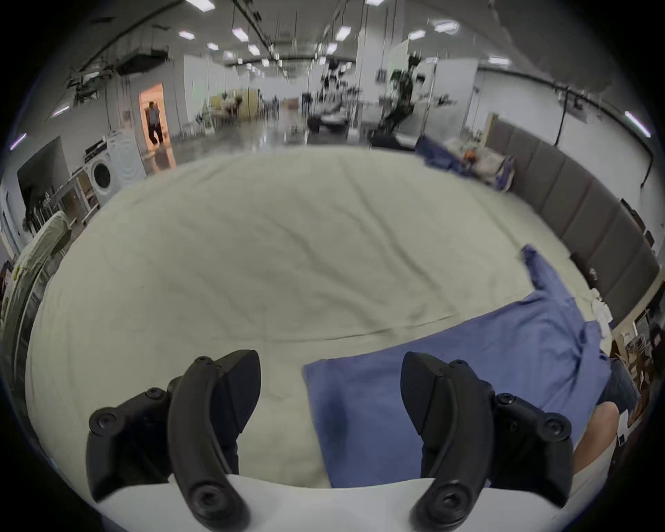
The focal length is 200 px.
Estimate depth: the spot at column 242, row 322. About 19.9 centimeters.
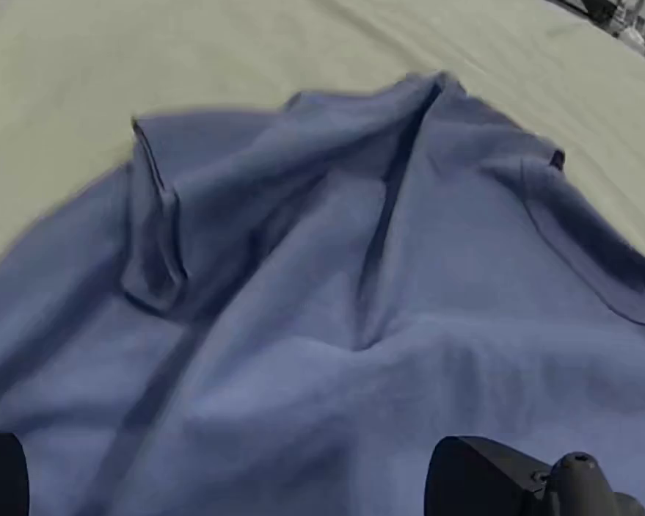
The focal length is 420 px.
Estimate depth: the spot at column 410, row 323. About 15.9 centimeters.
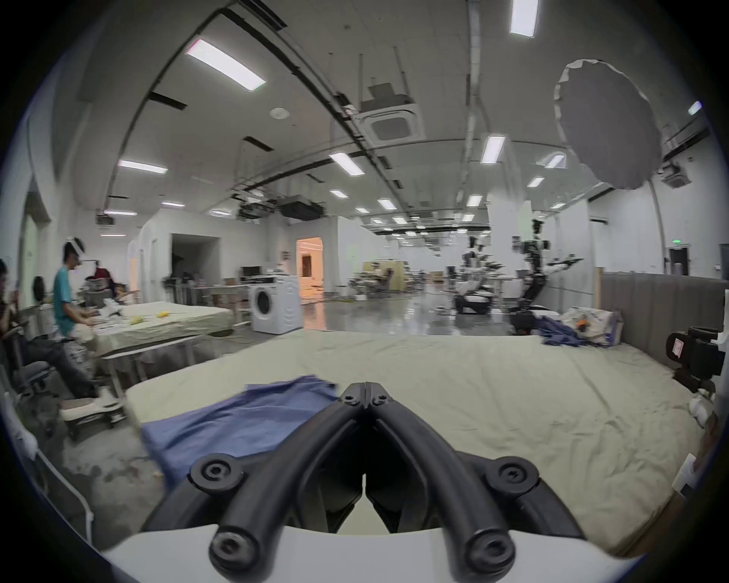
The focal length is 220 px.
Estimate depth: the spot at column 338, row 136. About 459.3 centimeters.
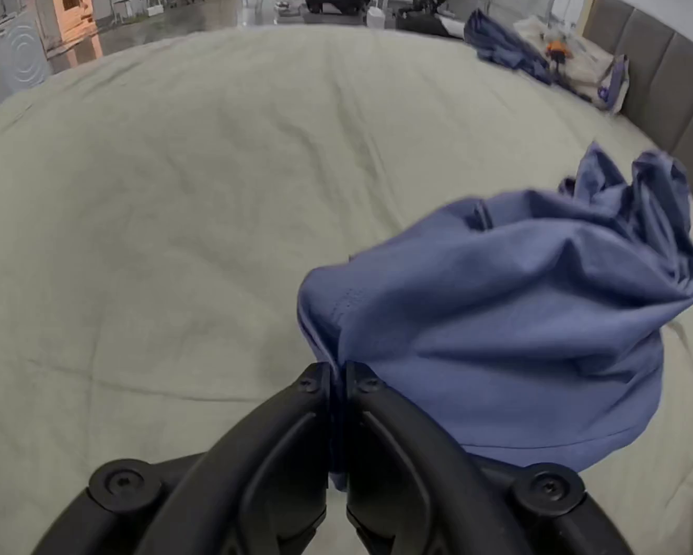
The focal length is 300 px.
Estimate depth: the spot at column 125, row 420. About 12.2 centimeters.
